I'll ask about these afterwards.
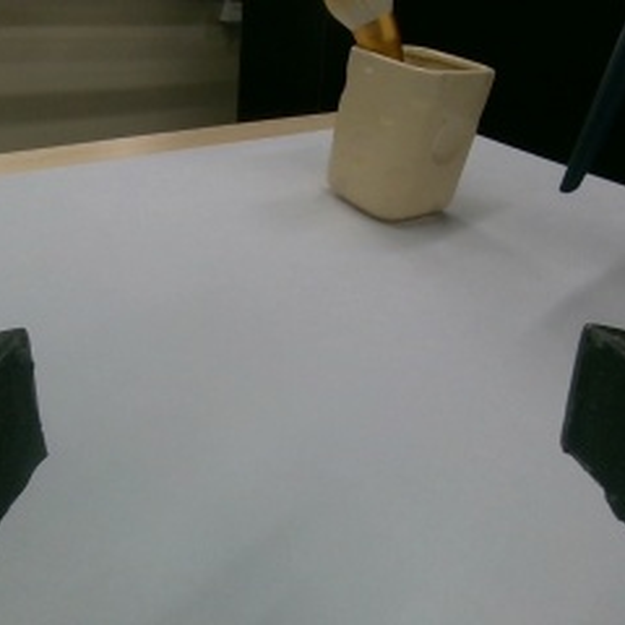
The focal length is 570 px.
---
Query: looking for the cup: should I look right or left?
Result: right
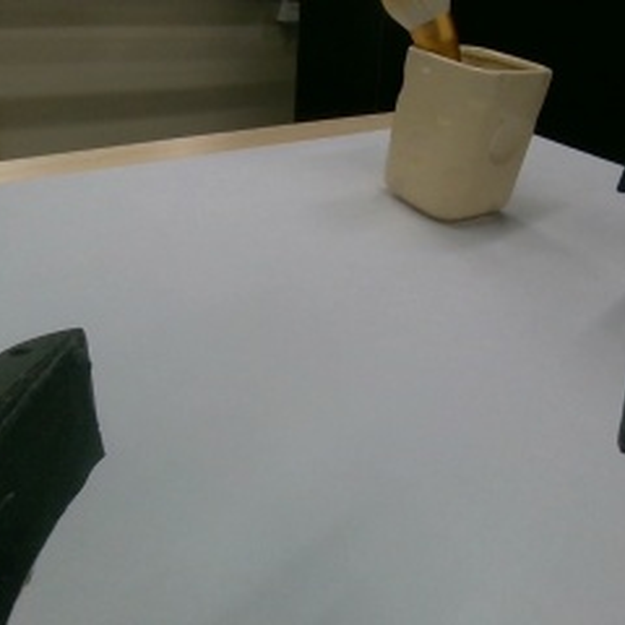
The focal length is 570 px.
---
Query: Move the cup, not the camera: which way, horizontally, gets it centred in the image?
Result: left
